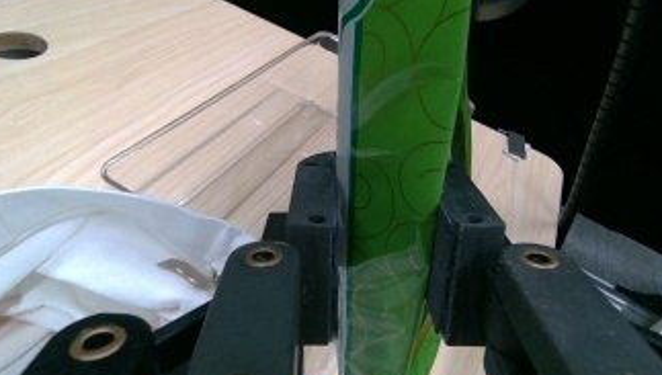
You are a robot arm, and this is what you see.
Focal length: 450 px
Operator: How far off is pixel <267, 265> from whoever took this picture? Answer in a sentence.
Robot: The camera is 2.9 inches from pixel <267, 265>.
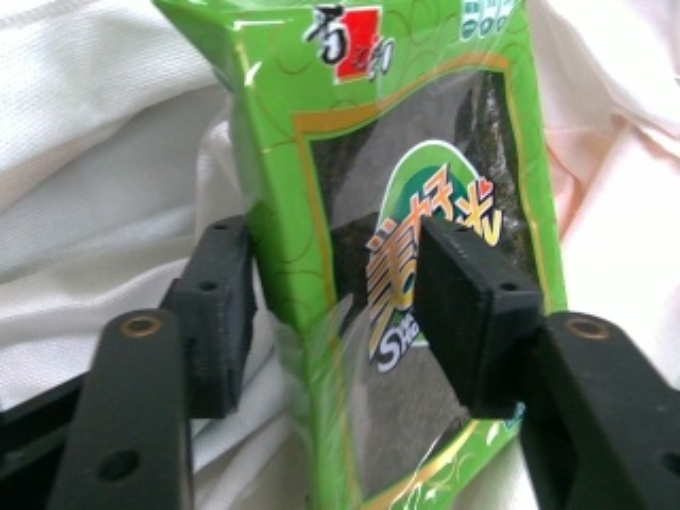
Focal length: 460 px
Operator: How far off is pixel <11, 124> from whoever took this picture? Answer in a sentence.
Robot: The camera is 3.1 inches from pixel <11, 124>.
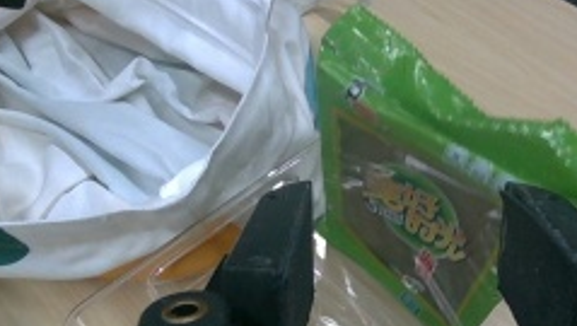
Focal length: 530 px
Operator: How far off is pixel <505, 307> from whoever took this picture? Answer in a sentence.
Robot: The camera is 10.9 inches from pixel <505, 307>.
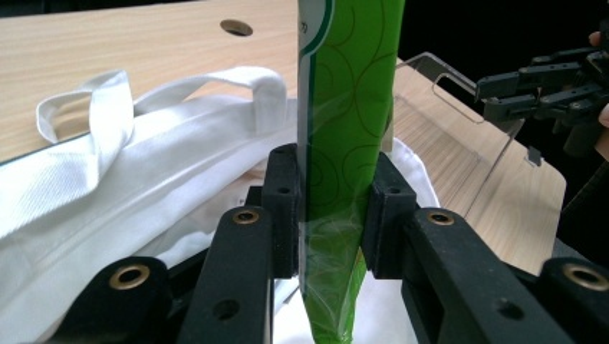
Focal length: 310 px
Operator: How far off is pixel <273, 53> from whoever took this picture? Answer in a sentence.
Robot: The camera is 17.9 inches from pixel <273, 53>.
